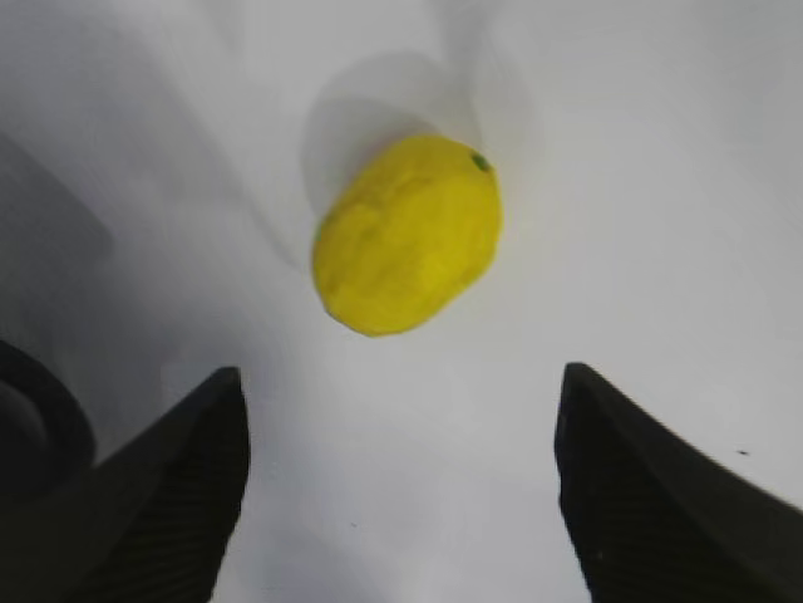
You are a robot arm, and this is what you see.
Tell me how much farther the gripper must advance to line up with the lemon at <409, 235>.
The axial distance from the jaws to the lemon at <409, 235> is 5.6cm.
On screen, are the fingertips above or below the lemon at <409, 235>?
In the frame, the fingertips are below the lemon at <409, 235>.
